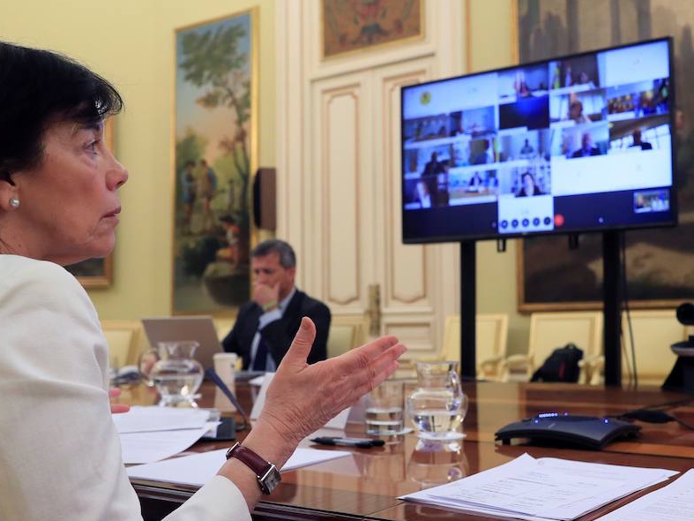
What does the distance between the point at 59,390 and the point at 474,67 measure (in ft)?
18.0

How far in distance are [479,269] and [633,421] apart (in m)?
4.25

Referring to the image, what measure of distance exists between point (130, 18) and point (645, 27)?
4.73 metres

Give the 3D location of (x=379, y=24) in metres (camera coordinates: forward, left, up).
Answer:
(6.46, -0.26, 1.80)

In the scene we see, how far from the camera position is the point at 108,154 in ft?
3.75

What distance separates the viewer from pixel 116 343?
5.67 m

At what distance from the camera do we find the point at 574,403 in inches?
73.2

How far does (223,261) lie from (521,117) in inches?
193

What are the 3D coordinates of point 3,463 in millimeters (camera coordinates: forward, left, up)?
(756, 301, -179)

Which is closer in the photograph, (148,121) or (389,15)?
(389,15)

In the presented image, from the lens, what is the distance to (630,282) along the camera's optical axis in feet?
16.7

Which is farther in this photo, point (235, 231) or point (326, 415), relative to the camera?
point (235, 231)

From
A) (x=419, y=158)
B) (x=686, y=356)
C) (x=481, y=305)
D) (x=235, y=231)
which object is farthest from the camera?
(x=235, y=231)

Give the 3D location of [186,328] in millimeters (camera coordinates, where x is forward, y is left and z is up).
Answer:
(3232, 608, -263)

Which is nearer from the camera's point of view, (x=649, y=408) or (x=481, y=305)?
(x=649, y=408)

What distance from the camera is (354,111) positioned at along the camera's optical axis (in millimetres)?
6551

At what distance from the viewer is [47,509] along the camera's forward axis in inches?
29.4

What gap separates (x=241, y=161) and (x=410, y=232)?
14.9ft

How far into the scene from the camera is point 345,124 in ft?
21.7

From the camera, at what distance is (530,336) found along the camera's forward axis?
5349mm

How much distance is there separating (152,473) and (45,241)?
36cm

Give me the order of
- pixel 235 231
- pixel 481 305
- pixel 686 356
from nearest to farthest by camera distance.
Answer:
pixel 686 356, pixel 481 305, pixel 235 231

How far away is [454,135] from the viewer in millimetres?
2672
